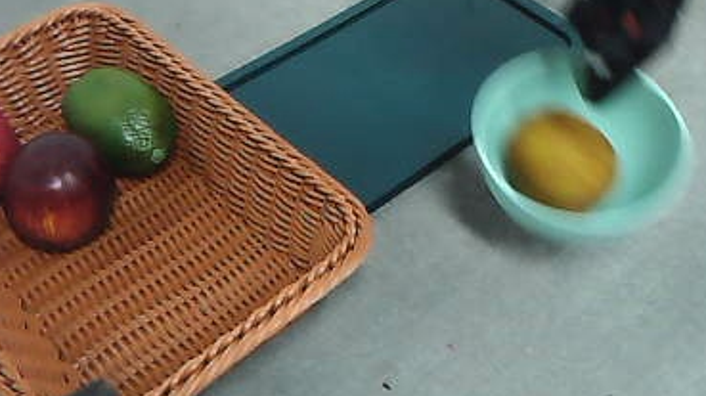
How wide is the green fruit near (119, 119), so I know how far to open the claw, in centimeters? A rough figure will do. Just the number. 5
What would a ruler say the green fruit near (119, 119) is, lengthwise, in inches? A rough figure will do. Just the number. 3
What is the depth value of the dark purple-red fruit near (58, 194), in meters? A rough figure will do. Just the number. 0.48
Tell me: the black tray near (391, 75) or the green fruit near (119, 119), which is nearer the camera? green fruit
